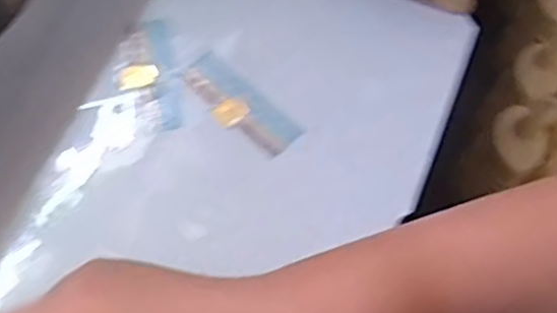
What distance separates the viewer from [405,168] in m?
0.488

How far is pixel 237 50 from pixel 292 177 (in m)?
0.106

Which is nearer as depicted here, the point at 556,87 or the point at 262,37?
the point at 262,37

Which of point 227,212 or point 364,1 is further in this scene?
point 364,1

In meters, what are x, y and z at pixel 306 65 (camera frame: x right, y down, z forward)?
(0.020, -0.065, 0.512)

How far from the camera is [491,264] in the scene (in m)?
0.303

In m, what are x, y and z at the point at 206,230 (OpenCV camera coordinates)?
(-0.046, 0.047, 0.455)

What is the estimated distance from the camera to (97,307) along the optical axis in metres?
0.264

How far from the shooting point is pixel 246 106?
0.499 m

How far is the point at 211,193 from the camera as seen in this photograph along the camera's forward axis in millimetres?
467

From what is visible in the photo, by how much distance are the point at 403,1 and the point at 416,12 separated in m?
0.014

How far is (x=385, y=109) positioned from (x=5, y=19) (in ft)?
0.857

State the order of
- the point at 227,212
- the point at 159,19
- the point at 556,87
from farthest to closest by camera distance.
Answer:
the point at 556,87 → the point at 159,19 → the point at 227,212

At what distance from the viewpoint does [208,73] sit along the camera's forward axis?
1.661 feet

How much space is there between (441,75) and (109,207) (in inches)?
9.97

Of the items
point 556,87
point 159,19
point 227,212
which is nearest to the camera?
point 227,212

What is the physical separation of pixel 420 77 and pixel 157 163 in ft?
0.650

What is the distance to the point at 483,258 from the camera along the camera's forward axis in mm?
305

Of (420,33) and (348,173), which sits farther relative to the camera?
(420,33)

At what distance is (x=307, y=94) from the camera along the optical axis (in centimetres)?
50.3

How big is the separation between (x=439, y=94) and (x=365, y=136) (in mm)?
67

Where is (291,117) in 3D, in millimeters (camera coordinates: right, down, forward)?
(9, -27, 496)

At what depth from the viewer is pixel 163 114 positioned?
494mm
